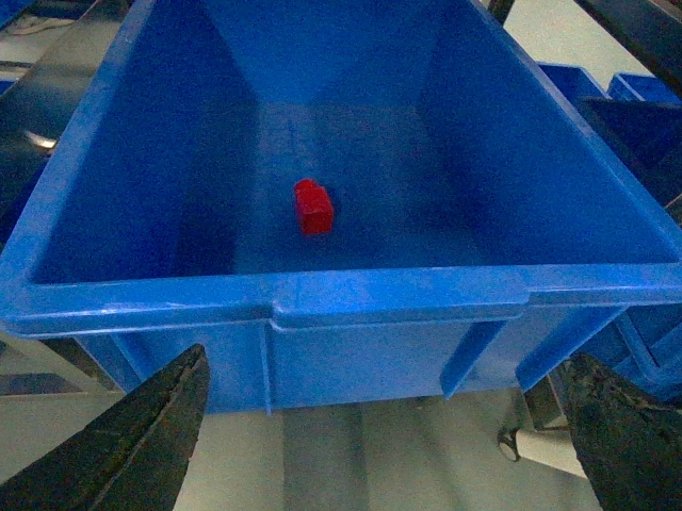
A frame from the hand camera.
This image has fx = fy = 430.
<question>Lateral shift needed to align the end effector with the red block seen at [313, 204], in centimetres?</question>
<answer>Something like 4.6 cm to the left.</answer>
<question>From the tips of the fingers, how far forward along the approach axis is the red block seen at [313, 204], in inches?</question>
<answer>12.8 in or so.</answer>
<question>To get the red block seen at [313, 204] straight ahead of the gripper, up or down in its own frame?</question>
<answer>Go down.</answer>
